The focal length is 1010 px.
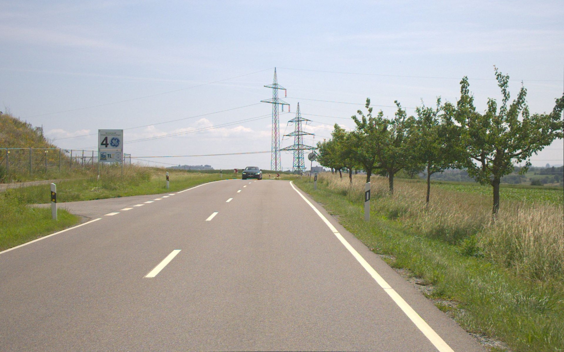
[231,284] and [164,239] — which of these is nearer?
[231,284]

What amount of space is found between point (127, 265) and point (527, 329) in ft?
23.8

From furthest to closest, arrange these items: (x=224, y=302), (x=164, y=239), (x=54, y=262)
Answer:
(x=164, y=239) > (x=54, y=262) > (x=224, y=302)

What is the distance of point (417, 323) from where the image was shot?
9.77 metres

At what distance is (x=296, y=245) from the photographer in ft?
60.1

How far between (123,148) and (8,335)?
45401 millimetres

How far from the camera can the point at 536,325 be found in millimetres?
9110

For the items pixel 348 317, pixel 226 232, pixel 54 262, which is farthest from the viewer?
pixel 226 232

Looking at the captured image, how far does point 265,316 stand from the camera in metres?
9.99

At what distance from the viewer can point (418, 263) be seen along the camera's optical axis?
601 inches

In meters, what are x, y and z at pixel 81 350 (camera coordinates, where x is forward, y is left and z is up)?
(8.07, 1.60, -1.42)

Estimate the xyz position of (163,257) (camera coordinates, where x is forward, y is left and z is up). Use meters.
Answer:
(15.94, 1.85, -1.34)

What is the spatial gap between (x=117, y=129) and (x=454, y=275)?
42.0 meters

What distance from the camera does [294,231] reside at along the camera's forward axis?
21.8 m

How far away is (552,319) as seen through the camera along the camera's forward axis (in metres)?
9.94

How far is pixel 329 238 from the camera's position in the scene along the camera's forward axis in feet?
66.2

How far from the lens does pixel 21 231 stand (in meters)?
20.5

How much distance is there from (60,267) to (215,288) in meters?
3.50

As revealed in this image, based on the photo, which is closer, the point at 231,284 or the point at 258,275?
the point at 231,284

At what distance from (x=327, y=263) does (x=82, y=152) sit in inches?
2316

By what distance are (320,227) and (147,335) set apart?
1481 centimetres

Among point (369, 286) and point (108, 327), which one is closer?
point (108, 327)

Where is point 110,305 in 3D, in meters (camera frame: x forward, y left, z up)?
(10.58, 1.79, -1.39)
